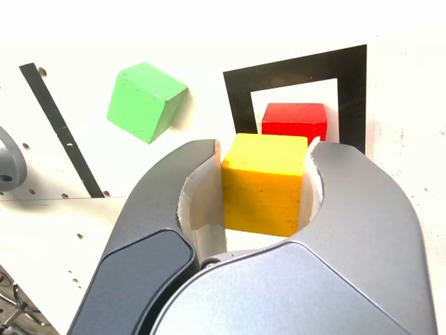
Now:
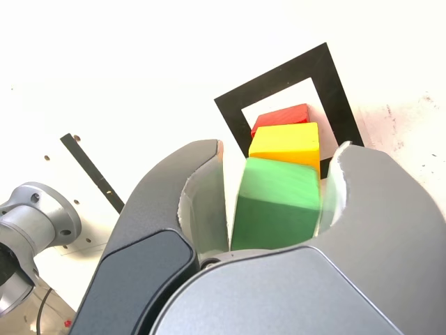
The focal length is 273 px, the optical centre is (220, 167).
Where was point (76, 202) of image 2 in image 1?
[25, 146]
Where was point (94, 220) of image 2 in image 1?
[44, 171]
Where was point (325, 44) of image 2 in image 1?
[364, 46]
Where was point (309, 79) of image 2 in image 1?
[335, 80]
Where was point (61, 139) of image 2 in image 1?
[21, 67]
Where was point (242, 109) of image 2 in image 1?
[252, 93]
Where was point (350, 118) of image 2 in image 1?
[361, 132]
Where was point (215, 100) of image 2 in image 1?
[224, 73]
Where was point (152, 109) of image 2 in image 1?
[146, 63]
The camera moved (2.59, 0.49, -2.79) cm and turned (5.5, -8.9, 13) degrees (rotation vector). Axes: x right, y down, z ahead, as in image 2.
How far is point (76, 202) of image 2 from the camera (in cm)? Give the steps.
Match in image 1: (25, 146)
Lens distortion: small
Corrected for the turn = (25, 146) rotated by (-5.5, 8.9, -13) degrees = (85, 209)
Disparity in x = 85 − 76 = 9 px, too small to triangulate
Estimated depth ≈ 35.9 cm
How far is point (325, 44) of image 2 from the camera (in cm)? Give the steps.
Match in image 1: (364, 46)
Lens distortion: small
Corrected for the turn = (364, 46) rotated by (-5.5, 8.9, -13) degrees = (384, 32)
Disparity in x = 384 − 325 = 59 px
Pixels from centre = 384 − 220 = 164 px
Depth = (focal length × move right − pixels from centre × move ahead) ÷ disparity = (273 × 2.59 − 164 × (-2.79)) ÷ 59 = (707.07 − (-457.56)) ÷ 59 = 1164.63 ÷ 59 = 19.7 cm
